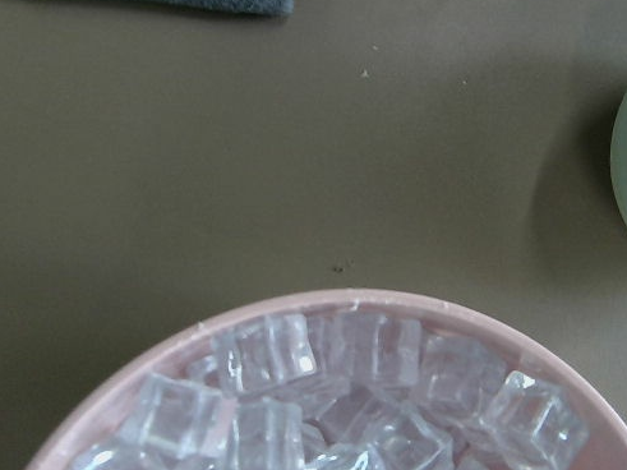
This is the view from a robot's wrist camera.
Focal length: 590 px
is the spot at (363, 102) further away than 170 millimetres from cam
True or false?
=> true
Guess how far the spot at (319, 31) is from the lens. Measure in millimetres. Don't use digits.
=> two hundred seventy millimetres
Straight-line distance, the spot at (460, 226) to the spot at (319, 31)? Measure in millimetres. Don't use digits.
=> one hundred eleven millimetres
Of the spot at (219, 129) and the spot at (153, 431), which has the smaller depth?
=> the spot at (153, 431)
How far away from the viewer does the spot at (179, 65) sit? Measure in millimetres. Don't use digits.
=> two hundred sixty-five millimetres
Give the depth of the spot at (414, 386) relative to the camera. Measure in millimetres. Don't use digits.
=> one hundred ninety-three millimetres
